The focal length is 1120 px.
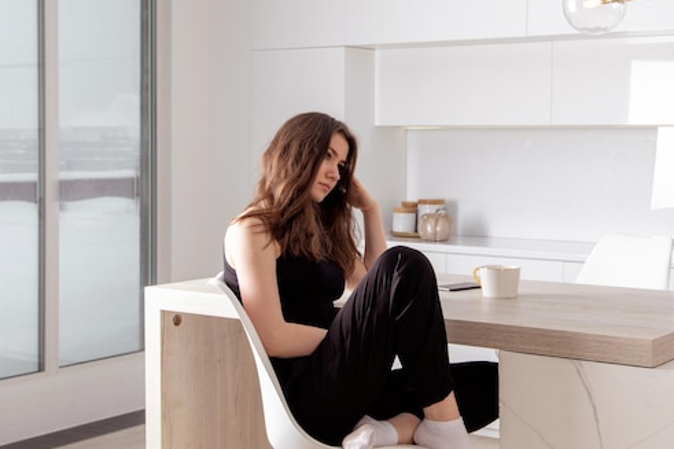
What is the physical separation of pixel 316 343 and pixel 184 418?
2.37 ft

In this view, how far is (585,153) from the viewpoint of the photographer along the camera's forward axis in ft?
16.7

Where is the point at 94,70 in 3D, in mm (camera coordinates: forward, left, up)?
(5032, 1094, 692)

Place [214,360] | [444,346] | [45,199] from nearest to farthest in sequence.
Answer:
[444,346] → [214,360] → [45,199]

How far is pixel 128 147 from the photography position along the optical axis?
5229mm

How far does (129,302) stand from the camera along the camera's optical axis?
17.3 ft

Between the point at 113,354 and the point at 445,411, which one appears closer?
the point at 445,411

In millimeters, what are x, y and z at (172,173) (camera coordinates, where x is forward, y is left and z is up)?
(5380, 793, 244)

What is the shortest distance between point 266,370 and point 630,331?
82 cm

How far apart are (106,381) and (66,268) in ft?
1.84

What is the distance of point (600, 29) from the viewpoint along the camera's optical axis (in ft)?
9.38

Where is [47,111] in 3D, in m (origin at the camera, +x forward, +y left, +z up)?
(4.77, 1.23, 0.48)

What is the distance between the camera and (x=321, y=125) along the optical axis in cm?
284

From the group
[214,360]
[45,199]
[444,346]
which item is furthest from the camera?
[45,199]

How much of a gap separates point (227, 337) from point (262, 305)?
2.33ft

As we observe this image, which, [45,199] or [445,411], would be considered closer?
[445,411]

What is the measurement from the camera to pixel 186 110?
5464 millimetres

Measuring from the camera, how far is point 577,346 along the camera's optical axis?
2496 millimetres

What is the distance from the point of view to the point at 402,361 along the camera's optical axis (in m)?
2.50

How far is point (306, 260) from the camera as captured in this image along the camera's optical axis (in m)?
2.77

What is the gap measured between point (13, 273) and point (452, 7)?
7.21 feet

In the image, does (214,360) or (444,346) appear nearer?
(444,346)

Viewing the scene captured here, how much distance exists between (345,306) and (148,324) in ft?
2.79
